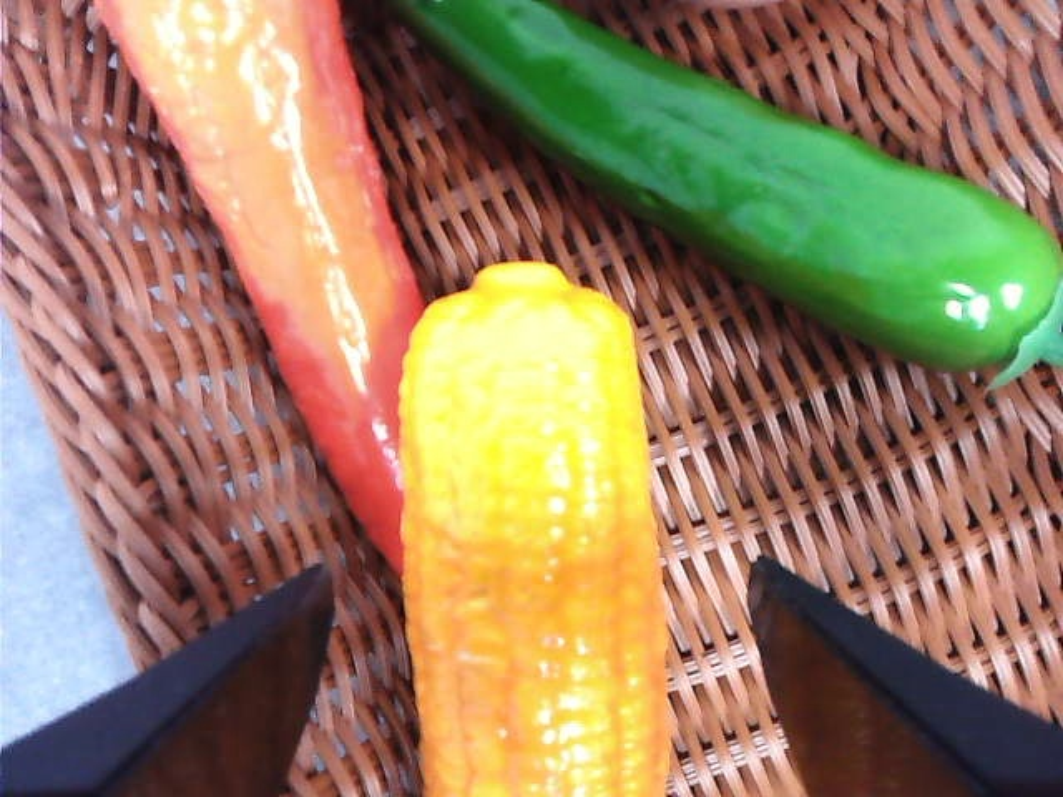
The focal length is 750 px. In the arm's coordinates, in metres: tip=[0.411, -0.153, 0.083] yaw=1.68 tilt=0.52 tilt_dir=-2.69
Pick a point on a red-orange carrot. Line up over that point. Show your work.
Red-orange carrot: at (291, 215)
Where the gripper would land: (550, 580)
Offset right in the image ~ -0.047 m
Offset up in the image ~ 0.066 m
Image right, in the arm's axes = (cos(yaw), sin(yaw)) = (cos(1.68), sin(1.68)) = (-0.109, 0.994)
Image up, in the arm's axes = (-sin(yaw), cos(yaw)) = (-0.994, -0.109)
Move = offset right * image right + offset up * image up = -0.047 * (-0.109, 0.994) + 0.066 * (-0.994, -0.109) = (-0.060, -0.054) m
Goal = tip + move = (0.411, -0.153) + (-0.060, -0.054) = (0.351, -0.207) m
Distance to move = sqrt((-0.060)**2 + (-0.054)**2) = 0.081 m
Lined up already (within 0.02 m)? 0.081 >= 0.02, so no
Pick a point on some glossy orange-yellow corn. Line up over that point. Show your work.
Glossy orange-yellow corn: at (532, 548)
Where the gripper would land: (550, 580)
Offset right in the image ~ -0.002 m
Offset up in the image ~ 0.005 m
Image right, in the arm's axes = (cos(yaw), sin(yaw)) = (cos(1.68), sin(1.68)) = (-0.109, 0.994)
Image up, in the arm's axes = (-sin(yaw), cos(yaw)) = (-0.994, -0.109)
Move = offset right * image right + offset up * image up = -0.002 * (-0.109, 0.994) + 0.005 * (-0.994, -0.109) = (-0.005, -0.003) m
Goal = tip + move = (0.411, -0.153) + (-0.005, -0.003) = (0.406, -0.156) m
Distance to move = sqrt((-0.005)**2 + (-0.003)**2) = 0.006 m
Lined up already (within 0.02 m)? 0.006 < 0.02, so yes
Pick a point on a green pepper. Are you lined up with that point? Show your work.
Green pepper: at (748, 185)
Where the gripper would land: (550, 580)
Offset right in the image ~ 0.035 m
Offset up in the image ~ 0.071 m
Image right, in the arm's axes = (cos(yaw), sin(yaw)) = (cos(1.68), sin(1.68)) = (-0.109, 0.994)
Image up, in the arm's axes = (-sin(yaw), cos(yaw)) = (-0.994, -0.109)
Move = offset right * image right + offset up * image up = 0.035 * (-0.109, 0.994) + 0.071 * (-0.994, -0.109) = (-0.074, 0.027) m
Goal = tip + move = (0.411, -0.153) + (-0.074, 0.027) = (0.337, -0.126) m
Distance to move = sqrt((-0.074)**2 + 0.027**2) = 0.079 m
Lined up (within 0.02 m)? 0.079 >= 0.02, so no
